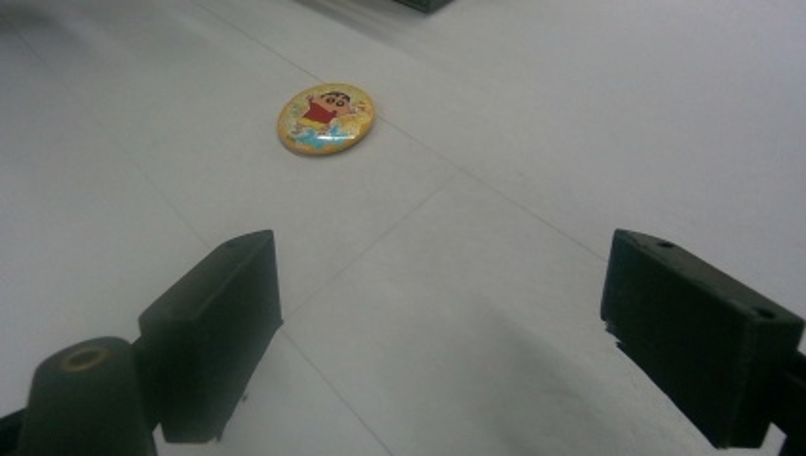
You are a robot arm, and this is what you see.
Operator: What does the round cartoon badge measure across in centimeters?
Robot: Around 4.3 cm, I'd say.
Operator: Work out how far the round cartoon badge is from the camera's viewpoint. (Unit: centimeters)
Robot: I'd estimate 18.1 cm.
